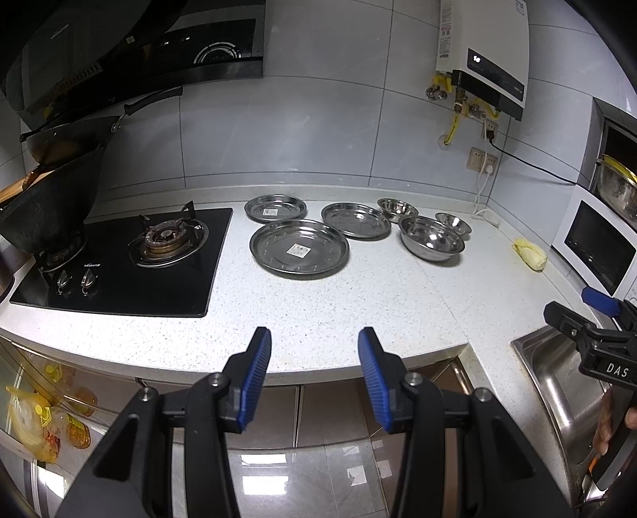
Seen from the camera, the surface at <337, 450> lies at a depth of 0.788 m.
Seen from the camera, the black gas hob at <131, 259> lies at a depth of 0.423 m.
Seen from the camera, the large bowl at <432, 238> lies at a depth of 0.575 m.
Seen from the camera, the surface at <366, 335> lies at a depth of 0.107 m.
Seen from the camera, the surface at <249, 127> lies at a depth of 0.572 m.
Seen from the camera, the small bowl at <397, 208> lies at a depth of 0.695 m.
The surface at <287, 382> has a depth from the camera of 0.307 m.
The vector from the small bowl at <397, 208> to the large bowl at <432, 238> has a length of 0.167 m.
